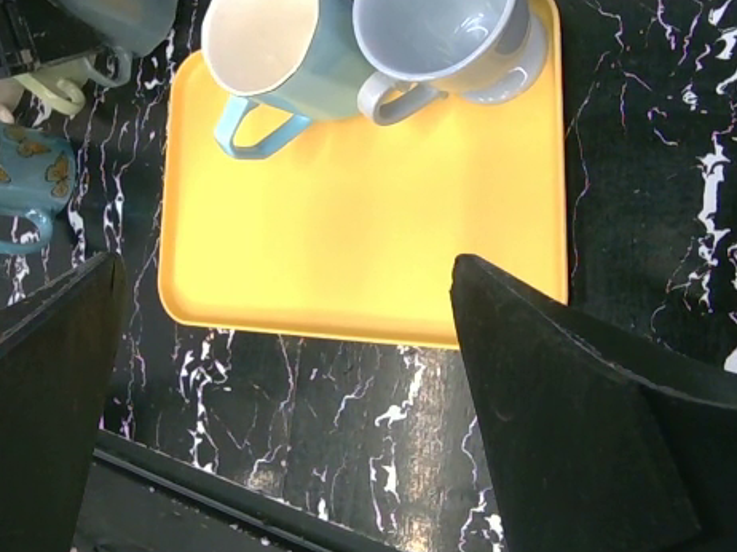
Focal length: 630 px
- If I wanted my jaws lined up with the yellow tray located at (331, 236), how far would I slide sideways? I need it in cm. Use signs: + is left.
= -2.8
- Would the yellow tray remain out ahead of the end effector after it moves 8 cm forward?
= yes
